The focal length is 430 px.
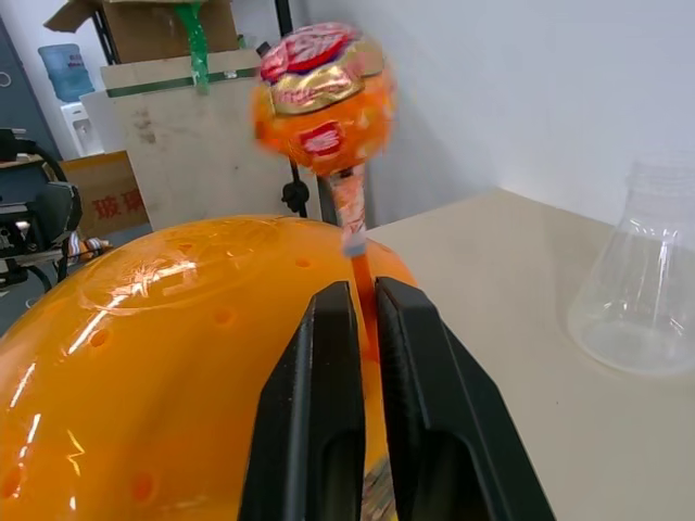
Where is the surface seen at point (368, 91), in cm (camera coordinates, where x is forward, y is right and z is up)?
(9.4, 0.6, 3.7)

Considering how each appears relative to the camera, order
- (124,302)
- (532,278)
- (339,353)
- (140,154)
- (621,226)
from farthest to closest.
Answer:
(140,154), (532,278), (621,226), (124,302), (339,353)

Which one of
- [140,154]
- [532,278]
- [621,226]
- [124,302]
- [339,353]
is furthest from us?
[140,154]

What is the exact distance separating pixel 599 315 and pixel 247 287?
0.347 metres

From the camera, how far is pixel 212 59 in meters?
0.886

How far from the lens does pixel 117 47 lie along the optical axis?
90.1cm

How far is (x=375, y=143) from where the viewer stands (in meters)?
0.096

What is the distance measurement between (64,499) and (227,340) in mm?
45

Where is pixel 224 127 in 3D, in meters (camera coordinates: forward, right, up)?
(0.912, -0.252, 0.283)

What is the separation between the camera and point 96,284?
12.0 centimetres

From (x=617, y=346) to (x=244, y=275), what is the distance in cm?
33.0

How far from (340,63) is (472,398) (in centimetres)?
7.4

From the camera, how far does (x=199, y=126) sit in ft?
2.931

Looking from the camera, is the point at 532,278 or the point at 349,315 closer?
the point at 349,315

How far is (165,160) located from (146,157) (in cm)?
3.7

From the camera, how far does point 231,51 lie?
0.898m

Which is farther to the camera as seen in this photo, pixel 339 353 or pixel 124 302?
pixel 124 302

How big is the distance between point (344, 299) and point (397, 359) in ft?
0.064

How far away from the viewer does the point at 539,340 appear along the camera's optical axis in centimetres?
36.0

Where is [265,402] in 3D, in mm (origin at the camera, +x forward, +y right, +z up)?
(64, -12, -22)

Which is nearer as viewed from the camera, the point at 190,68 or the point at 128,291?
the point at 128,291

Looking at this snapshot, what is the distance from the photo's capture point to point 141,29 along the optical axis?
2.988 ft

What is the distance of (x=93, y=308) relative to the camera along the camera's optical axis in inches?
4.37
